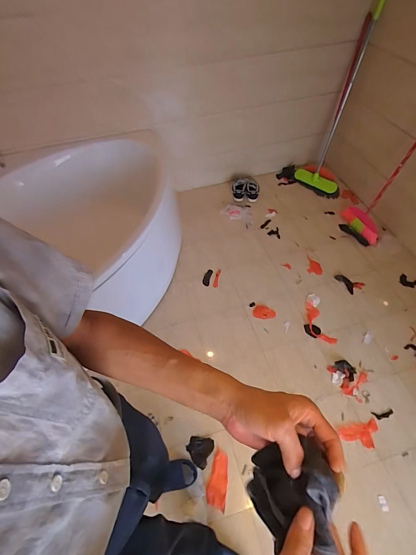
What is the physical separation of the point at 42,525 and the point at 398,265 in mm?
2062

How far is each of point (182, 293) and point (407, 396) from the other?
1257 mm

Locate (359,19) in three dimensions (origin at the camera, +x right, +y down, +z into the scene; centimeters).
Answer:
(84.1, -142.7, 159.4)

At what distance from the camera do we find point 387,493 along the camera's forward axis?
1.146m

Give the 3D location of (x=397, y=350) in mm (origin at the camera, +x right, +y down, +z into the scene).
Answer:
(975, 374, 1483)

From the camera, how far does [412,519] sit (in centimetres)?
109.0

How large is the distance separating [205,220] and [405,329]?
1371mm

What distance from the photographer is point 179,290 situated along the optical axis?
1.759 metres

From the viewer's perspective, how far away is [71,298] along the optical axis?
0.367 metres

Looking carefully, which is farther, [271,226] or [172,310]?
[271,226]

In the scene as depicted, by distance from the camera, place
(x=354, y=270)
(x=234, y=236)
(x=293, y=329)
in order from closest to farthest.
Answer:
(x=293, y=329), (x=354, y=270), (x=234, y=236)

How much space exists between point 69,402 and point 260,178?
2348 mm

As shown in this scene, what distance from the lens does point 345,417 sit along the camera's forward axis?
1326 mm

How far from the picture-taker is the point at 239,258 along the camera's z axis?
1862 millimetres

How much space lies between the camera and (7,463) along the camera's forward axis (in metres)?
0.220

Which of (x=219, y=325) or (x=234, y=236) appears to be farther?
(x=234, y=236)

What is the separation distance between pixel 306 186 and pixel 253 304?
1.158 m

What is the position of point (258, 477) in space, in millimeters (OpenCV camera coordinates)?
(62, 248, 358)

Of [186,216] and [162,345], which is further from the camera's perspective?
[186,216]

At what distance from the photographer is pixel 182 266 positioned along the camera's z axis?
1824 millimetres

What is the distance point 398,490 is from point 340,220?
1.509 m

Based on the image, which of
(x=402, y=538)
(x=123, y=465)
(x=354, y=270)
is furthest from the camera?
(x=354, y=270)

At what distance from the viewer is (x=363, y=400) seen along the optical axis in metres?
1.352
